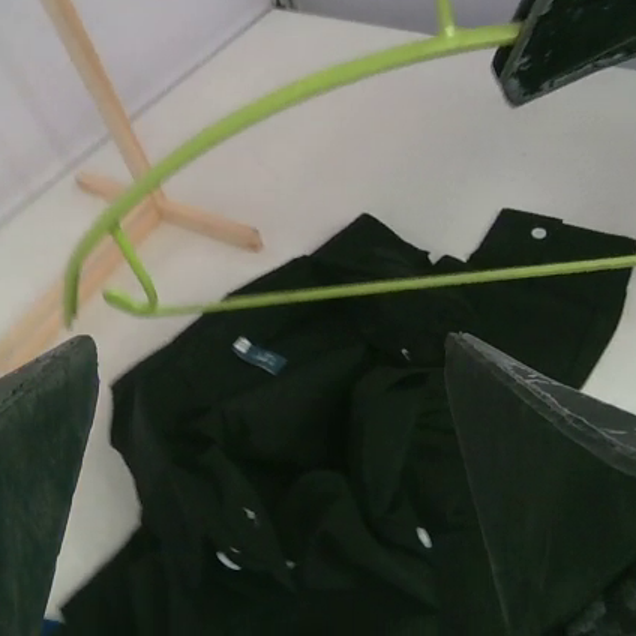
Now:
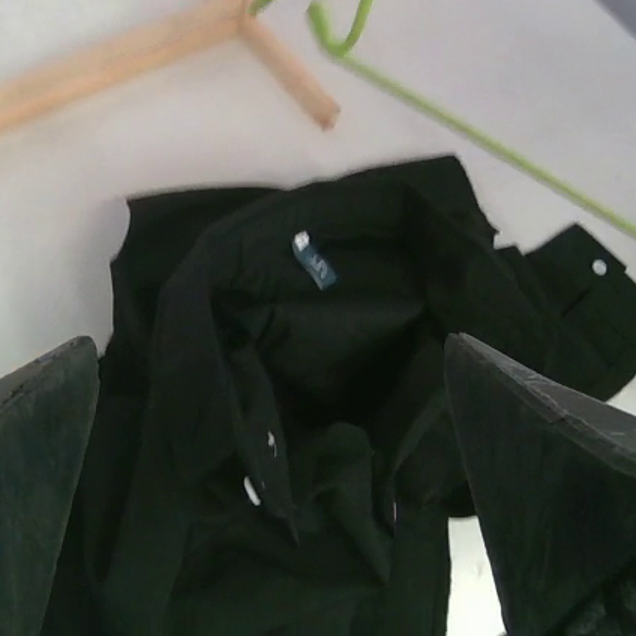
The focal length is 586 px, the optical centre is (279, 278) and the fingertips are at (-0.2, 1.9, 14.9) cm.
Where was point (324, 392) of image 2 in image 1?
[307, 457]
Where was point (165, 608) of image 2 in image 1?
out of view
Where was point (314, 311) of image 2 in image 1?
[263, 394]
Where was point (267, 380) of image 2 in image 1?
[234, 467]
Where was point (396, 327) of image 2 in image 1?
[345, 374]
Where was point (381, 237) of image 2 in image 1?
[312, 311]
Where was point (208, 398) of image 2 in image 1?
[177, 502]
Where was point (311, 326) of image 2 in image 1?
[264, 407]
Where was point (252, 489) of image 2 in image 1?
[228, 559]
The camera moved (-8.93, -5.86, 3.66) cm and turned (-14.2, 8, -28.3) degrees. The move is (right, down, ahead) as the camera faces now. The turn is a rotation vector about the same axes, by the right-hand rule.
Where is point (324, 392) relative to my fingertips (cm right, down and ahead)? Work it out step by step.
Same point in image 1: (307, 457)
Lens distortion: small
With the camera's turn undone = (307, 457) rotated by (14.2, -8, 28.3) degrees = (177, 286)
Disparity in x = 177 - 324 = -147 px
Pixels from centre = 177 - 279 = -102 px
Depth = (focal length * move right - pixels from centre * move ahead) / disparity = (586 * (-8.93) - (-102) * 3.66) / (-147) = (-5232.98 - (-373.32)) / (-147) = -4859.66 / (-147) = 33.1 cm
Right of the camera = (x - centre x) * depth / focal length = (324 - 279) * 33.1 / 586 = 2.5 cm
Down from the camera = (y - centre y) * depth / focal length = (392 - 278) * 33.1 / 586 = 6.4 cm
Offset = (right, down, depth) - fingertips = (2.5, 6.4, 33.1) - (-0.2, 1.9, 14.9) = (2.7, 4.5, 18.2) cm
Would the fingertips close on that exact spot? no
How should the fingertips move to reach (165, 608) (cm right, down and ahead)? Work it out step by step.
Same point in image 1: out of view, so can't triangulate
Estimated depth ~ 29.6 cm
Right of the camera = (x - centre x) * depth / focal length = (165 - 279) * 29.6 / 586 = -5.8 cm
Down from the camera = (y - centre y) * depth / focal length = (608 - 278) * 29.6 / 586 = 16.7 cm
Offset = (right, down, depth) - fingertips = (-5.8, 16.7, 29.6) - (-0.2, 1.9, 14.9) = (-5.6, 14.8, 14.7) cm
Would the fingertips close on that exact spot? no
